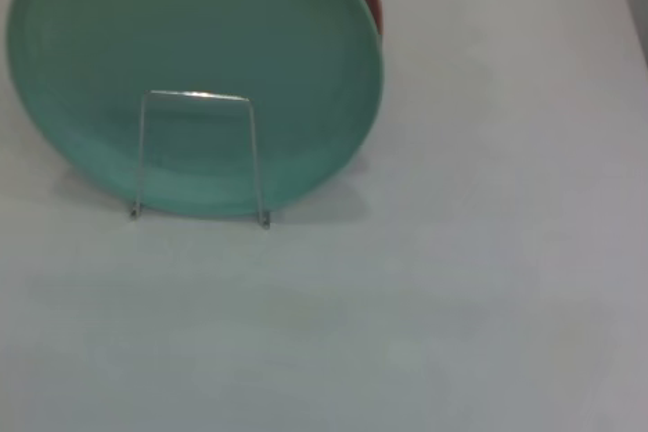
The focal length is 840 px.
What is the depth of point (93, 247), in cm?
52.7
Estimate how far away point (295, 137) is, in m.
0.521
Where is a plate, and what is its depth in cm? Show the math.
Position in the image: (194, 58)
Edge pixels: (25, 109), (377, 109)
Size in pixels = 377 - 25 = 352 px
Actual size ≈ 20.6 cm
Distance from the camera = focal length * actual size / size in pixels = 840 * 20.6 / 352 = 49.2 cm
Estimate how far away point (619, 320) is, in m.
0.503
